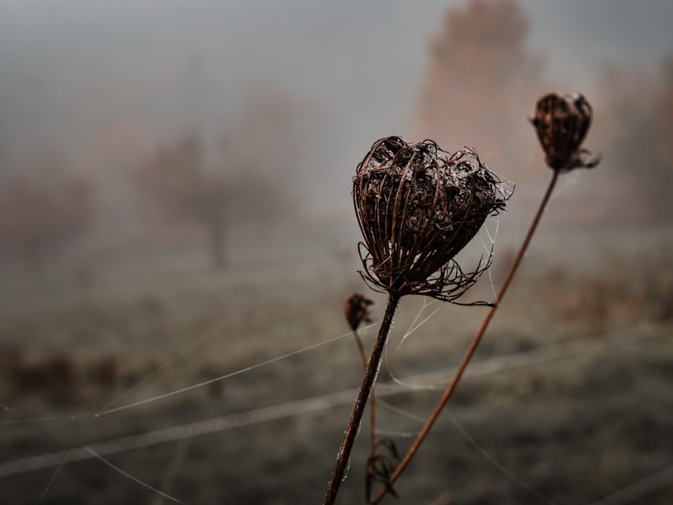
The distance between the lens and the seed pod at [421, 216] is 30 centimetres.
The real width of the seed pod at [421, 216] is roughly 4 centimetres.
